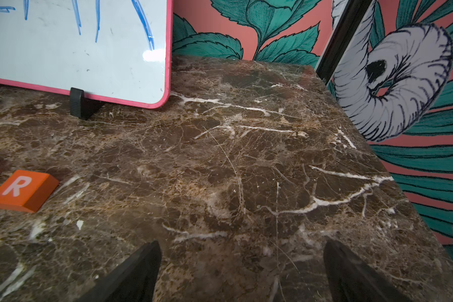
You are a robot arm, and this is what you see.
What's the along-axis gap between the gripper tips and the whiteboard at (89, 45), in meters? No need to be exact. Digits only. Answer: 0.17
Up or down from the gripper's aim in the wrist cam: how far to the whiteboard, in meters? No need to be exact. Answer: up 0.11
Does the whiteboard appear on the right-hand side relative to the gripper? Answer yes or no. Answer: no
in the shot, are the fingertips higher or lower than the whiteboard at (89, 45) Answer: lower
